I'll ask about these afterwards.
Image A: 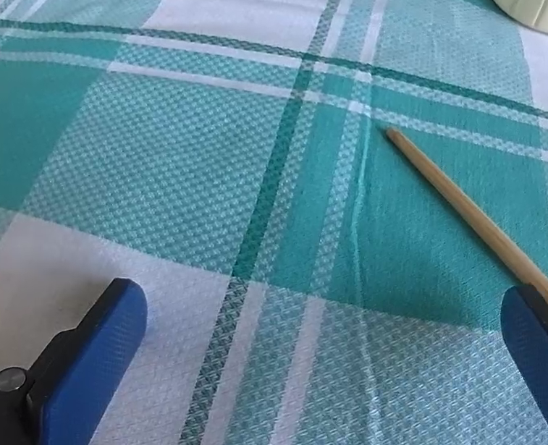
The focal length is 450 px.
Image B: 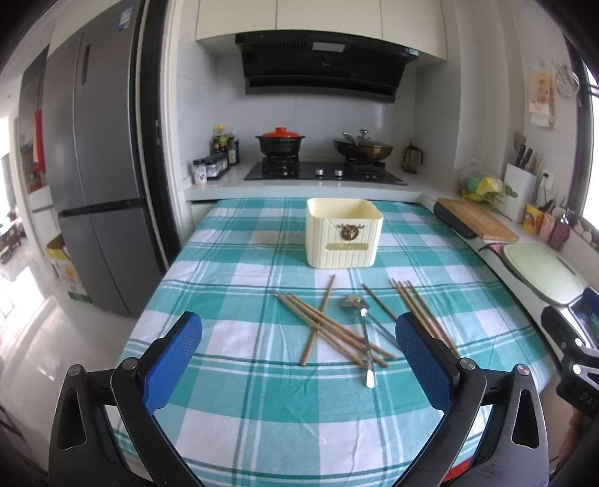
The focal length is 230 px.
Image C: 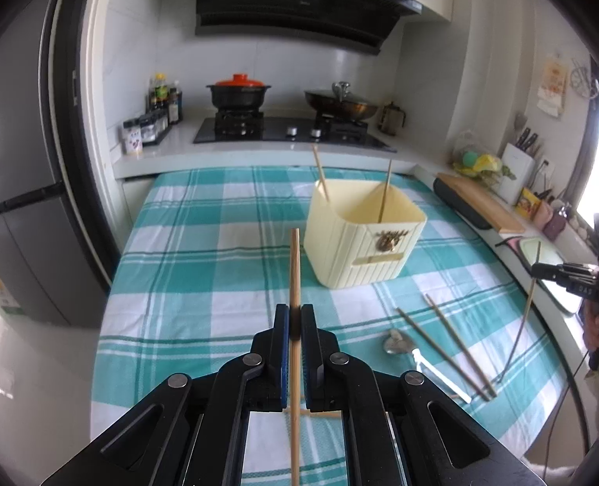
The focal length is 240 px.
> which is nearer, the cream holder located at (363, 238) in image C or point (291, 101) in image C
The cream holder located at (363, 238) in image C
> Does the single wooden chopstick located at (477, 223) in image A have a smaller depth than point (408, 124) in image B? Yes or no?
Yes
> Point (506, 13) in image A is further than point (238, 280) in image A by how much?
2.8 in
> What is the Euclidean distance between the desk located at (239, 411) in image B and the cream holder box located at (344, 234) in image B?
15.0 in
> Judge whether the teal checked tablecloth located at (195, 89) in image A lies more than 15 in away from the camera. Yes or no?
No
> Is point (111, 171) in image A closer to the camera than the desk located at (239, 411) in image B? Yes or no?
Yes
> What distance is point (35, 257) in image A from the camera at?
5.0 in
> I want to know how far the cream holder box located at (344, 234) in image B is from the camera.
18.7 in
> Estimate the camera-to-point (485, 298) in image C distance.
15.4 in
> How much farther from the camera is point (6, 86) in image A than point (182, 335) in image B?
3.0 in
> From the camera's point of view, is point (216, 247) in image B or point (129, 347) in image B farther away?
Point (216, 247) in image B
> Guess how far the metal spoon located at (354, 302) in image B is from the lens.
16.2 in
